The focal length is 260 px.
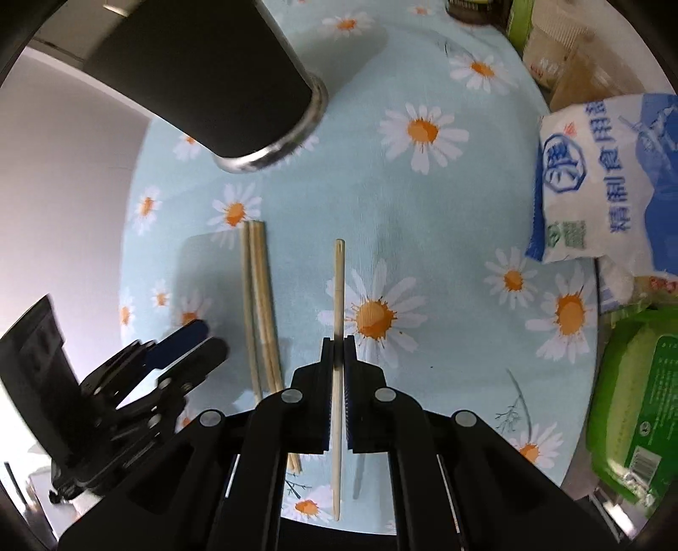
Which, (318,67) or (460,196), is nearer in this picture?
(460,196)

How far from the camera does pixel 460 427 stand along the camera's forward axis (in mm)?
61

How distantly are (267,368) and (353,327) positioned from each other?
0.070 metres

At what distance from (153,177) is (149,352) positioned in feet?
0.711

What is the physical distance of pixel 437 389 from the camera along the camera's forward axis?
143 mm

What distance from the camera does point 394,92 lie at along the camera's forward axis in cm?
16.2

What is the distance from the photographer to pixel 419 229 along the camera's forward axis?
152mm

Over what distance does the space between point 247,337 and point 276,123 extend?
0.159 m

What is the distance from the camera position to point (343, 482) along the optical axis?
0.154 meters

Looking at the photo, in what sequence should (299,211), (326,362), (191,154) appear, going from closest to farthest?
(326,362)
(299,211)
(191,154)

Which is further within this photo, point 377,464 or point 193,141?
point 193,141

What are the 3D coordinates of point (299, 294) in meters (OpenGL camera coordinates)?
(-0.024, -0.009, -0.172)

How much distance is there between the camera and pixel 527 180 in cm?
13.1

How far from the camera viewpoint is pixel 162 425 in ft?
0.319

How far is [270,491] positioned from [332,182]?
0.173m

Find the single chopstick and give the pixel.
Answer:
(339,293)

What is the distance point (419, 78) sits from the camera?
0.156m

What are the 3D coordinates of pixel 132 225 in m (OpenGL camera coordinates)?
(-0.253, 0.069, -0.244)
